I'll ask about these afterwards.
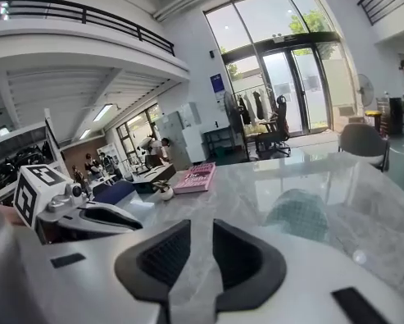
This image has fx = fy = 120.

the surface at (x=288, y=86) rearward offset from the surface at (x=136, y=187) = 1.82 m
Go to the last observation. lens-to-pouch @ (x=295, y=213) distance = 0.21 m
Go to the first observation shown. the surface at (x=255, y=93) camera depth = 2.55 m
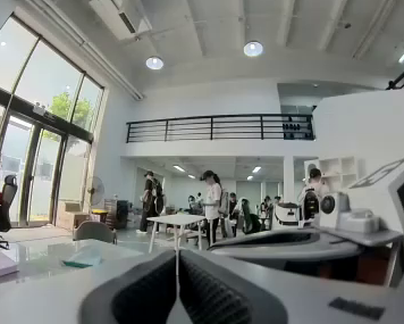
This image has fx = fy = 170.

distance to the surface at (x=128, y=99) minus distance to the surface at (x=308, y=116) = 0.83 m
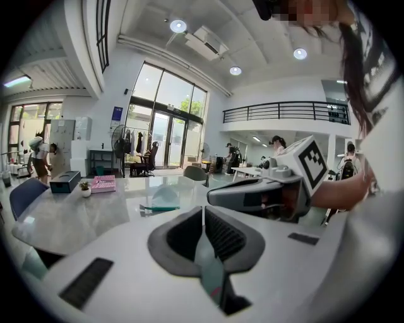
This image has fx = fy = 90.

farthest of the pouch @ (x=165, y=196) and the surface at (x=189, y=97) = The surface at (x=189, y=97)
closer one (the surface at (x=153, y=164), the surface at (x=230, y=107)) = The surface at (x=153, y=164)
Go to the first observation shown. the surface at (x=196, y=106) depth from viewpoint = 3.32 m
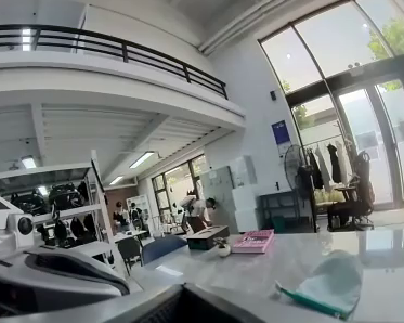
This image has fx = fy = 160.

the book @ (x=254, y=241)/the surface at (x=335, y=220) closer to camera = The book @ (x=254, y=241)
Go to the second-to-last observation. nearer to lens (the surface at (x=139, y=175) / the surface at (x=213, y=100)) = The surface at (x=139, y=175)
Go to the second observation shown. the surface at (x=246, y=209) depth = 3.71 m
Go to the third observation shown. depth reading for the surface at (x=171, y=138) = 3.95 m
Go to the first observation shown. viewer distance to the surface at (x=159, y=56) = 1.98 m
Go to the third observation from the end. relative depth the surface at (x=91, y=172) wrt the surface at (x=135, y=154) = -1.20 m
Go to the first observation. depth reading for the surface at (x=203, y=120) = 3.40 m
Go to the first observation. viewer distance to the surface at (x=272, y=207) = 0.25 m
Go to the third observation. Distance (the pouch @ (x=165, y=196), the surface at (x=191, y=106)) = 4.71 m
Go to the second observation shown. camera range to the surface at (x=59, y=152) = 3.35 m
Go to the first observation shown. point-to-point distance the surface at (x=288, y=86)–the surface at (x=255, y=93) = 1.03 m
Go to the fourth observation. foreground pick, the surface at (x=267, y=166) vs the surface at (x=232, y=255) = The surface at (x=232, y=255)
